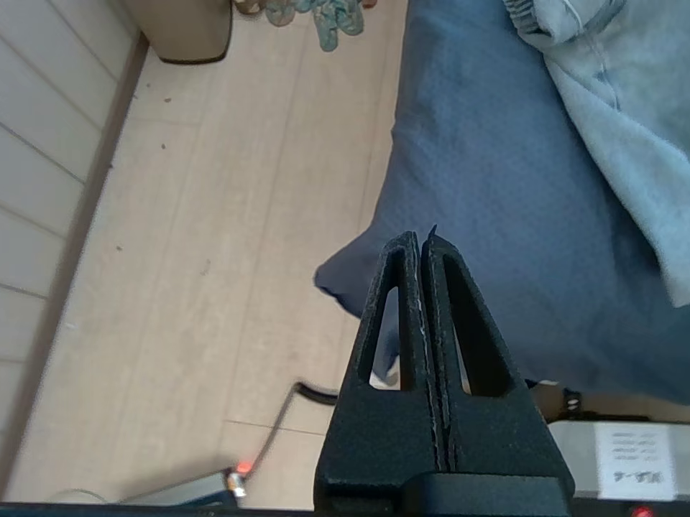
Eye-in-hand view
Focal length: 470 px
The distance from the camera to the surface at (268,467) is 99.0 cm.
Judging by eye, the surface at (516,100) is 40.6 cm from the camera.
The range from the camera to the surface at (287,207) is 118.2 cm.
Looking through the camera, the surface at (242,47) is about 134.8 cm away.
Weighing the surface at (412,118) against the surface at (195,38) for camera distance, the nearer is the surface at (412,118).
